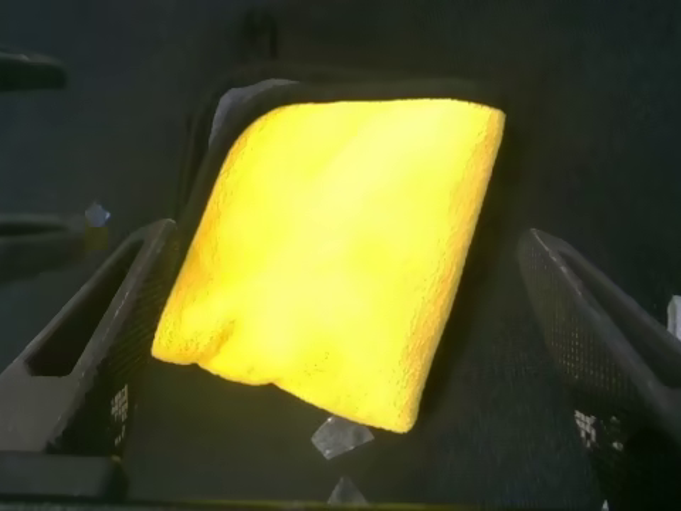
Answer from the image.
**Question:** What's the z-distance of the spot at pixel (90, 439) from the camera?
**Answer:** 2.8 in.

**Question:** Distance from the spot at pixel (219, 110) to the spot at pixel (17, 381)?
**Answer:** 6.4 in.

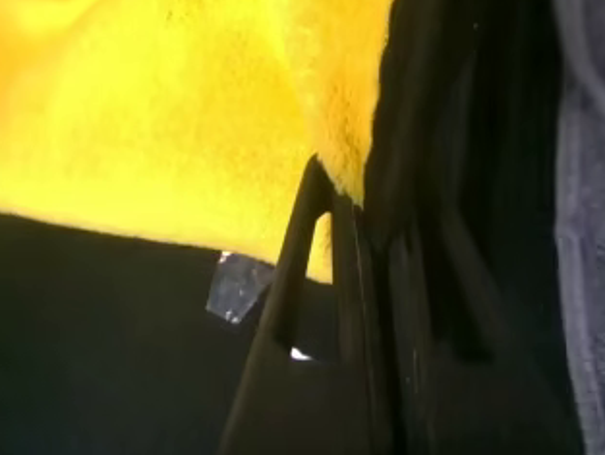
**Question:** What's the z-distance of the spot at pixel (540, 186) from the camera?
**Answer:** 6.8 in.

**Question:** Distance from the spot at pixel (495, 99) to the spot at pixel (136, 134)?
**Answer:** 3.9 in.

